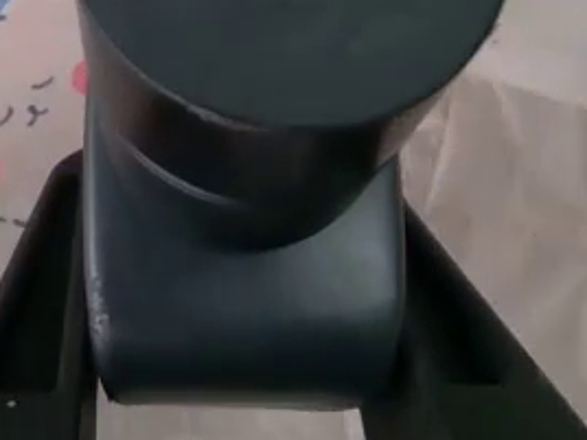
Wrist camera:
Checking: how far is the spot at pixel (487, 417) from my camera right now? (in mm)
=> Roughly 84 mm
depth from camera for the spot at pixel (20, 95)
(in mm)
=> Roughly 222 mm
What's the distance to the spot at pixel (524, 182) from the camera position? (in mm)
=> Roughly 242 mm
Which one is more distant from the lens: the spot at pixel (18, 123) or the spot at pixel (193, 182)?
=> The spot at pixel (18, 123)
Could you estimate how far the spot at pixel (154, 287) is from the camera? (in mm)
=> Roughly 83 mm
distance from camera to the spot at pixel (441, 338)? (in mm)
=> Roughly 95 mm
